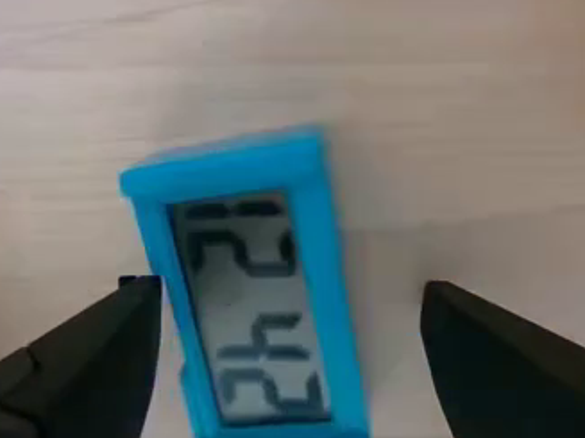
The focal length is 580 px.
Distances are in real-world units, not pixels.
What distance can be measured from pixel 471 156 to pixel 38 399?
83 millimetres

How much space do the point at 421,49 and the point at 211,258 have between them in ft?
0.176

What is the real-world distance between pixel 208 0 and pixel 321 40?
0.84 inches

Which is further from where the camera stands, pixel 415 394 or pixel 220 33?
pixel 415 394

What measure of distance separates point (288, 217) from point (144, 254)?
3.3 cm

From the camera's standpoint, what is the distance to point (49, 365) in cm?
6.8

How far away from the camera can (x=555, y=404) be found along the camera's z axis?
0.071 meters

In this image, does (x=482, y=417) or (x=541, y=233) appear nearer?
(x=482, y=417)

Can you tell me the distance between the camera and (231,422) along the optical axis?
0.121m

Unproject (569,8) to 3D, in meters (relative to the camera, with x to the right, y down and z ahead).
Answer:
(0.046, -0.035, 0.100)

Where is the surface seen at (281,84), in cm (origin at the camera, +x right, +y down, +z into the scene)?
(-0.2, -2.5, 10.6)

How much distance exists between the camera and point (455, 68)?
10.4 cm

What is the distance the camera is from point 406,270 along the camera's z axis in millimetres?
116

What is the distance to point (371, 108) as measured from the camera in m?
0.106

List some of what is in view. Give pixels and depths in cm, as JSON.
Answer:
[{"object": "small number display", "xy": [258, 324], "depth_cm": 11.4}]

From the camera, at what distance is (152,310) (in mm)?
98

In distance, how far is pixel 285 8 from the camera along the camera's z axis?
4.00 inches
